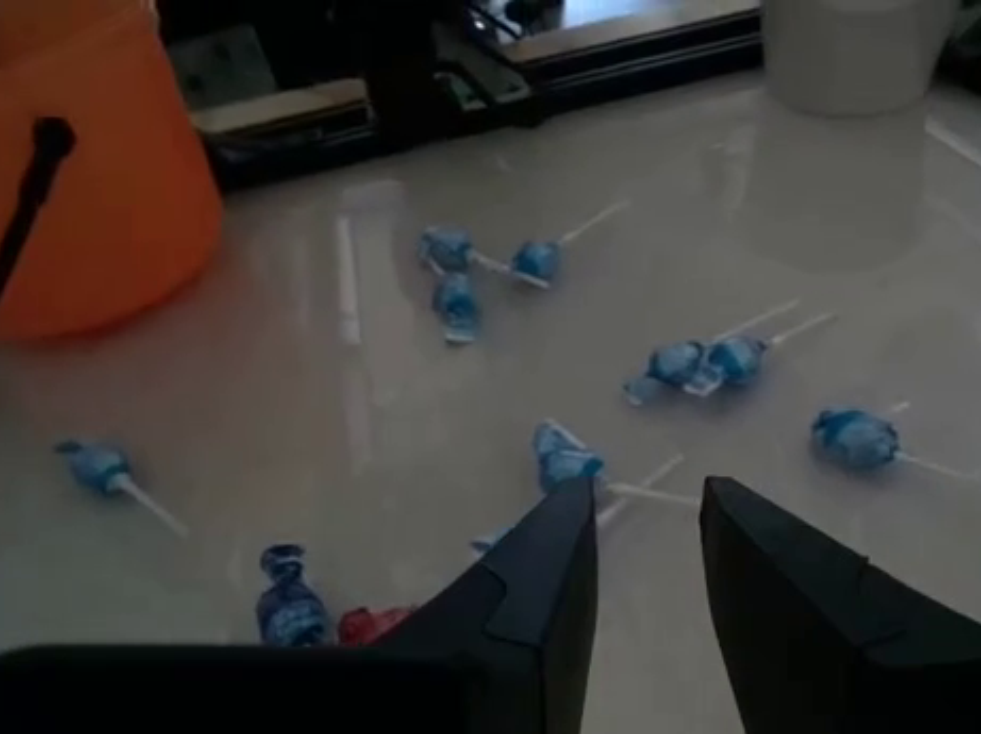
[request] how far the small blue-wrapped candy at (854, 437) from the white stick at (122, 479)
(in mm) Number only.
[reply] 287
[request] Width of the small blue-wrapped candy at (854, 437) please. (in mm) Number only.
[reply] 21
